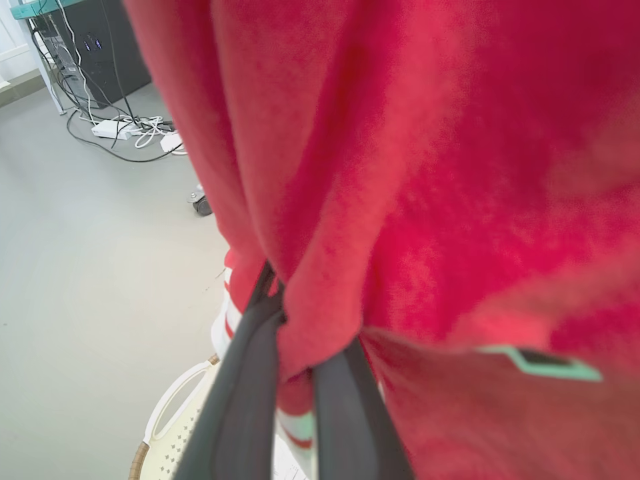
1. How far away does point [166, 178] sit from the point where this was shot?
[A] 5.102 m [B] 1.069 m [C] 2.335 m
B
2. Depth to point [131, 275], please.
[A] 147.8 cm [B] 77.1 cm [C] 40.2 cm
B
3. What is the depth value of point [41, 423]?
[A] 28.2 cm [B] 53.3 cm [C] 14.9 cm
B
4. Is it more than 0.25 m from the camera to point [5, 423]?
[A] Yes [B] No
A
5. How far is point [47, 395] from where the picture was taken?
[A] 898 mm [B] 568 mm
B
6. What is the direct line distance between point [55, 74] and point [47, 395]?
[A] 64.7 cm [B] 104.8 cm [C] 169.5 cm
C
